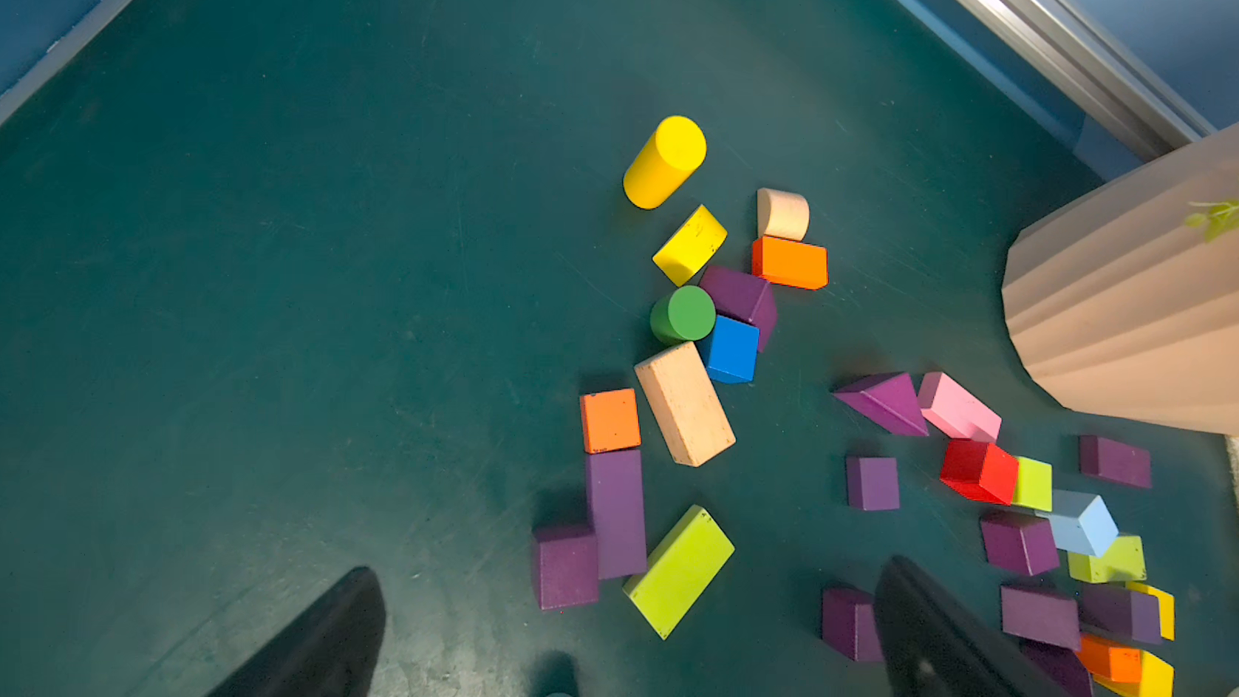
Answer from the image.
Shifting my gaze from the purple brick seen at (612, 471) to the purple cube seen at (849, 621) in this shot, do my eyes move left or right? right
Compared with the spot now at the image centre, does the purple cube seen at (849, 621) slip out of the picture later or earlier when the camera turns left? earlier
